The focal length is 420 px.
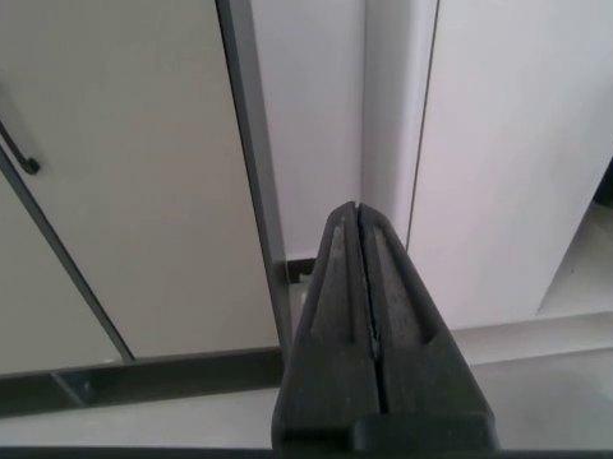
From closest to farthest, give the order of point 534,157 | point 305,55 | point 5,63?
1. point 5,63
2. point 534,157
3. point 305,55

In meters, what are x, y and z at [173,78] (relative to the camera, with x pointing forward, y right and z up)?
(0.429, -0.135, 0.154)

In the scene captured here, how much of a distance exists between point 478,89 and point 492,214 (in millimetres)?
196

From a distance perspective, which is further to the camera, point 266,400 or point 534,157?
point 266,400

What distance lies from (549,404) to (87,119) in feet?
2.984

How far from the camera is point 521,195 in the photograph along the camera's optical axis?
557 millimetres

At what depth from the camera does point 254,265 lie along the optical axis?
1.989 feet

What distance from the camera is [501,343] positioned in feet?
2.843

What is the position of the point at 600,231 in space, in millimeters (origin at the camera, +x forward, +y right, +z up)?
(879, 651, -4)

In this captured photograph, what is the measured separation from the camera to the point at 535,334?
0.852 metres

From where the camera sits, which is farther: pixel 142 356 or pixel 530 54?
pixel 142 356

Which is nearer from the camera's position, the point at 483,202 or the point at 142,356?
the point at 483,202

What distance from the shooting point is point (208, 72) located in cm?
42.7

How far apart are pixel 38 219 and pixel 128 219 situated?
10.5 centimetres

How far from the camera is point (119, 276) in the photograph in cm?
59.7

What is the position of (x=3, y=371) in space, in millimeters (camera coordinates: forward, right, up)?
(713, -511, -241)

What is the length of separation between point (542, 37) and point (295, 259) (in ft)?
2.278

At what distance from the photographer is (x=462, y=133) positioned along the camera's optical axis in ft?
1.606

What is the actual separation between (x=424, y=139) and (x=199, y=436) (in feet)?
2.162

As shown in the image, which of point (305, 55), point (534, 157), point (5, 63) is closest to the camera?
point (5, 63)

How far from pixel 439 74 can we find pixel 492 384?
2.110 ft

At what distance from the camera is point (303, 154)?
82.8 centimetres

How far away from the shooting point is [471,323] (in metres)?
0.740
